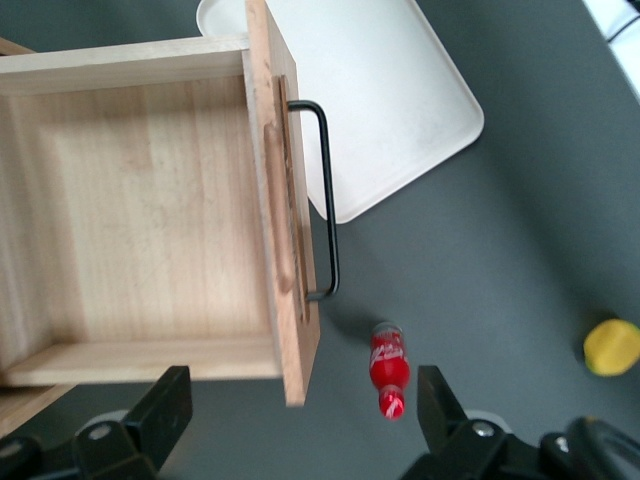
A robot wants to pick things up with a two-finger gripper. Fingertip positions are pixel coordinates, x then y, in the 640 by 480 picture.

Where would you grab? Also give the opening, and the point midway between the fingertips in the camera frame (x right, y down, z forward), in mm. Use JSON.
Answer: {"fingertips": [[370, 394], [412, 393]], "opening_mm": 49, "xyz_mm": [77, 179, 446]}

